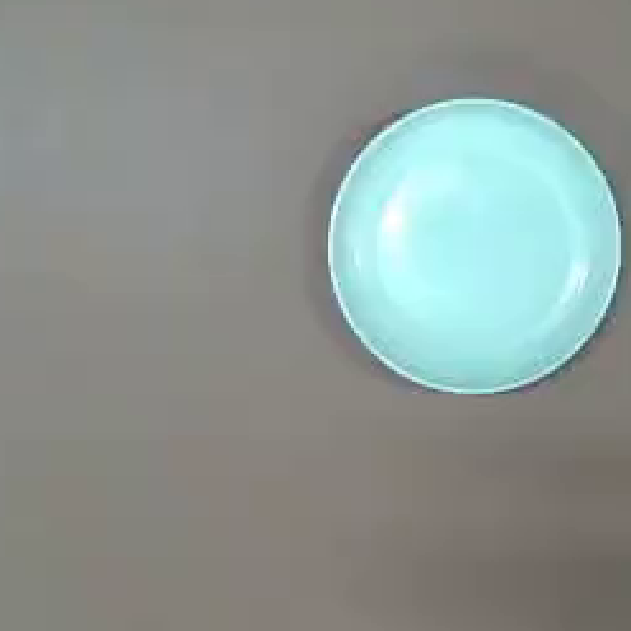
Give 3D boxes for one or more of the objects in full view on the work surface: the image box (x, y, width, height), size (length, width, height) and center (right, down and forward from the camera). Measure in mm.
1. light green plate: [328, 99, 293, 295], [195, 192, 21], [108, -47, 682] mm

